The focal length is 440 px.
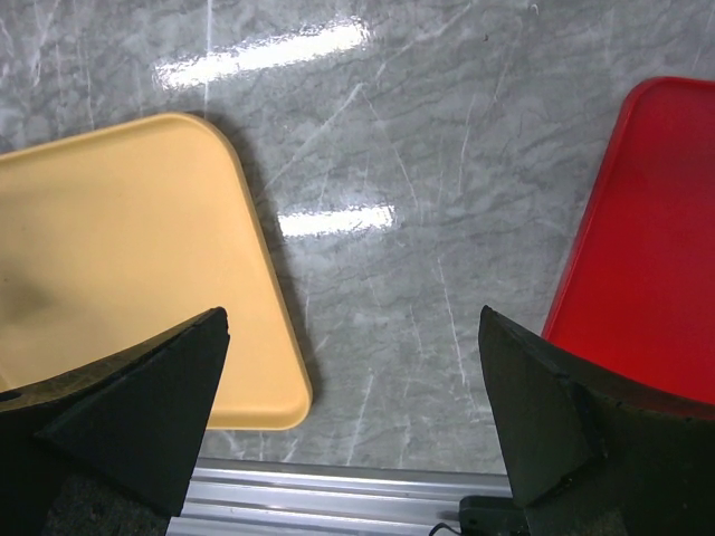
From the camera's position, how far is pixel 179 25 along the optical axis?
8.89 inches

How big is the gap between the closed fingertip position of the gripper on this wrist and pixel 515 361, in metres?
0.058

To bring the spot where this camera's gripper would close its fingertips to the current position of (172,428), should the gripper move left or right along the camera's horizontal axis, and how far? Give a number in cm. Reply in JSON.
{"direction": "left", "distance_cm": 4.3}

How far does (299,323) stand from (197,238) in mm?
84

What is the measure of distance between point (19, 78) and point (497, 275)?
30.4 cm

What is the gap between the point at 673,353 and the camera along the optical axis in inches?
9.33

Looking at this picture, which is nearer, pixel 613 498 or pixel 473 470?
pixel 613 498

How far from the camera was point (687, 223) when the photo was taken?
0.208m

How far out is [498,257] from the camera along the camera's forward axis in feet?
0.784

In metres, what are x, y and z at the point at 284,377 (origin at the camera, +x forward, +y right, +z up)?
(0.307, -0.057, -0.079)

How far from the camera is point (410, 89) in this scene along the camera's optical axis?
0.702 ft

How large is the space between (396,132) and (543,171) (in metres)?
0.076

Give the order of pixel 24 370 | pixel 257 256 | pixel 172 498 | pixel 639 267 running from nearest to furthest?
pixel 172 498 → pixel 639 267 → pixel 257 256 → pixel 24 370

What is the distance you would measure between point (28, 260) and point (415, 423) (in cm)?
30.3

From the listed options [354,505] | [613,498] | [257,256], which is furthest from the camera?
[354,505]

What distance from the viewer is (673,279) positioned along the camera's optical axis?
0.220 m

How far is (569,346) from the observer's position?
24.9cm

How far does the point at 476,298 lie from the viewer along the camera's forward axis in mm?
252

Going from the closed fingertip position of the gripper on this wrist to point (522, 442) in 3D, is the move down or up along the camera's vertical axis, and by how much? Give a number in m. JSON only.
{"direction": "down", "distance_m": 0.025}

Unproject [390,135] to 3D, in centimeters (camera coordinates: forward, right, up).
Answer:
(22.5, 1.3, 6.7)

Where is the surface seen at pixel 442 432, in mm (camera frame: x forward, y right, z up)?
(299, 53, -114)

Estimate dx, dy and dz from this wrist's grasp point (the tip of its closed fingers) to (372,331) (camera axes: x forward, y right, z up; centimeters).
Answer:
(12.8, 1.0, -2.3)

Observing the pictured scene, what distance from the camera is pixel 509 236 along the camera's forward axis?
0.764ft

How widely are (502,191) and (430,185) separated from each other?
3.7cm

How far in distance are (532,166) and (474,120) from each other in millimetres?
37

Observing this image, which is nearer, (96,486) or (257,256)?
(96,486)
